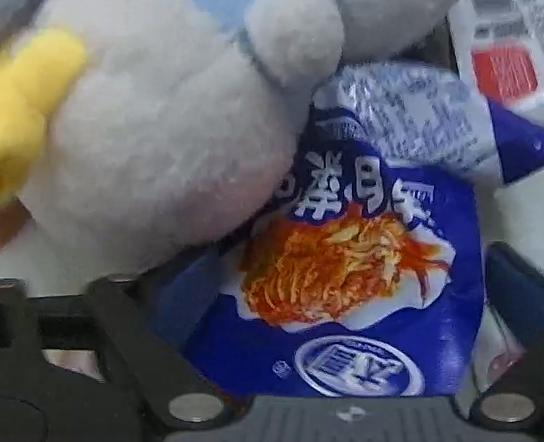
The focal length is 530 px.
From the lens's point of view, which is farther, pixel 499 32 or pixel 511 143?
pixel 499 32

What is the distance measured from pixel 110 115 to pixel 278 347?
7.0 cm

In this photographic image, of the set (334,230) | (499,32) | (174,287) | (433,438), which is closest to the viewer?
(433,438)

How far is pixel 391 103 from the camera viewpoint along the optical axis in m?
0.16

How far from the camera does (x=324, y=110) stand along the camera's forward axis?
0.17 m

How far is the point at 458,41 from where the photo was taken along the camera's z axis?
0.22 metres

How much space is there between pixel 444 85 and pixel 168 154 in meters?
0.10

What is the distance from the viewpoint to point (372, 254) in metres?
0.14

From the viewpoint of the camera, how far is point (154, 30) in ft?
0.40

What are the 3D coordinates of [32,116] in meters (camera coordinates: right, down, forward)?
(-0.057, -0.022, 0.114)

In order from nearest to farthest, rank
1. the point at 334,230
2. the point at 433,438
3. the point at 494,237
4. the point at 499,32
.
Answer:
the point at 433,438 < the point at 334,230 < the point at 494,237 < the point at 499,32

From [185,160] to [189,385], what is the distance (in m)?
0.07

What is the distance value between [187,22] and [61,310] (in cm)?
7.6

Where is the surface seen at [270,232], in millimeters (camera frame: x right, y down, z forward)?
(0, 3, 163)

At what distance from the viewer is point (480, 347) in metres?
0.17

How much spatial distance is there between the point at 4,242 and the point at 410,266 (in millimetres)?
164

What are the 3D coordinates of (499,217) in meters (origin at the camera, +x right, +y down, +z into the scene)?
(0.084, 0.001, 0.186)

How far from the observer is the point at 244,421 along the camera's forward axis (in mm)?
64

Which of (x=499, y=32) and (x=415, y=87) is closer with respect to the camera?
(x=415, y=87)

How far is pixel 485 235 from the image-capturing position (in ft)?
0.60

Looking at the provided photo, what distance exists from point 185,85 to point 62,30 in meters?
0.04

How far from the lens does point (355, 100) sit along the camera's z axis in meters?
0.17
